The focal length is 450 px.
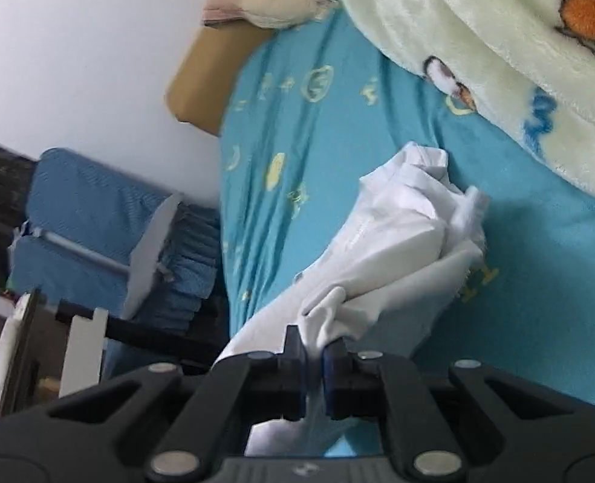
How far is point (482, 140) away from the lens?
39.9 cm

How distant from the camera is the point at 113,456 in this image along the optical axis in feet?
0.185

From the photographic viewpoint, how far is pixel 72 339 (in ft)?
3.050

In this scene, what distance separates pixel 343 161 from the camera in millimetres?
604

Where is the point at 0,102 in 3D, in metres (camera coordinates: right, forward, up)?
(-1.034, 1.259, 0.469)

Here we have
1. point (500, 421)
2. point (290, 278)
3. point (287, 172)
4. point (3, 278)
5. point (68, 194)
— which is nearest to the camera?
point (500, 421)

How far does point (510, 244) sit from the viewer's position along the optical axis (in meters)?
0.331

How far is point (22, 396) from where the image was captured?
775mm

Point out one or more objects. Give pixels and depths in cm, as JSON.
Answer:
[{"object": "teal bedsheet", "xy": [573, 300], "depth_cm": 26.7}]

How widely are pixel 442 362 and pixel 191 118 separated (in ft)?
3.770

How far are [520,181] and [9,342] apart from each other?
99.0 cm

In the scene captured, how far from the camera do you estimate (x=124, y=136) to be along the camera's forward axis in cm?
143.2

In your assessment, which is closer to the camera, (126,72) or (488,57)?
(488,57)

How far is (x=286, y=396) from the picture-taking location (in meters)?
0.094

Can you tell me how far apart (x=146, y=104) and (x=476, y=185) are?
1247mm

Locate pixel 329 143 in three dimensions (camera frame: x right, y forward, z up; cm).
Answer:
(4.8, 65.4, 14.5)

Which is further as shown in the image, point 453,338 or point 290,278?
point 290,278

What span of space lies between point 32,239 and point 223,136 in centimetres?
98.0
